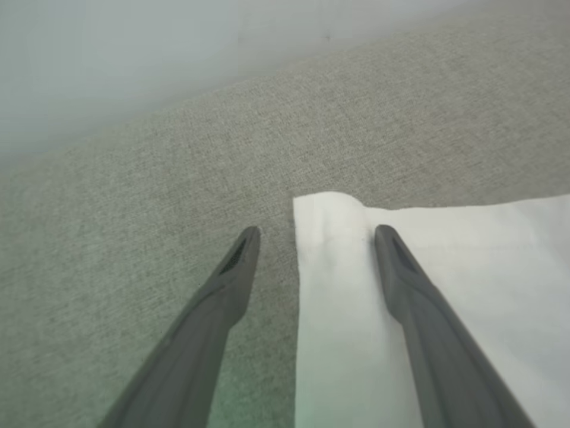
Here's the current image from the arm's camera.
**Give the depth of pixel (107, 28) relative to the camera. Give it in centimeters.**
23.2 cm

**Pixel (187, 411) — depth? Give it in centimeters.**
5.8 cm

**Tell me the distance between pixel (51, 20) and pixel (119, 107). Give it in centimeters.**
8.1 cm

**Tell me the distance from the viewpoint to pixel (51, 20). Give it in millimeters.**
214 mm

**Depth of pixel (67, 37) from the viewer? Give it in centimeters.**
22.6 cm

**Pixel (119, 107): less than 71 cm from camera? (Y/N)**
Y

